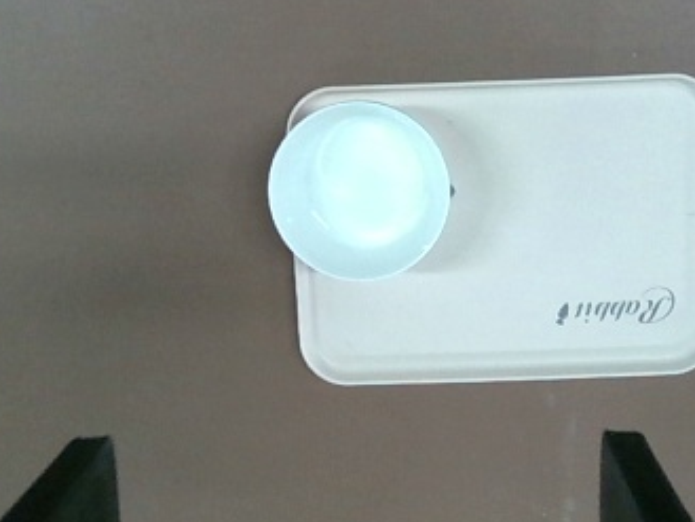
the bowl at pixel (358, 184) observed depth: 0.572 meters
